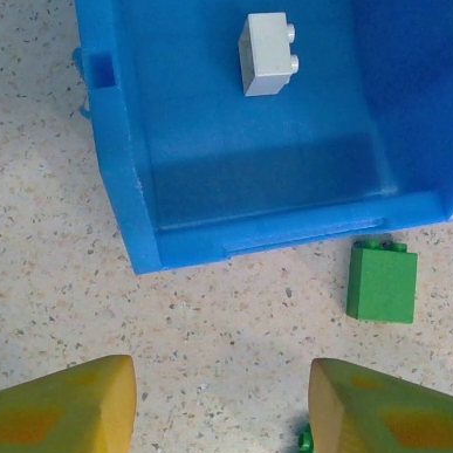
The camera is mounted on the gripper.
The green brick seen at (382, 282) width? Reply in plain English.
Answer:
The width of the green brick seen at (382, 282) is 3.5 cm.
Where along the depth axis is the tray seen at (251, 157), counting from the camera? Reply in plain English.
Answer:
The depth of the tray seen at (251, 157) is 25.1 cm.
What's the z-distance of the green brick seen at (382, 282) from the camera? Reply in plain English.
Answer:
The estimated depth of the green brick seen at (382, 282) from the camera is 24.2 cm.
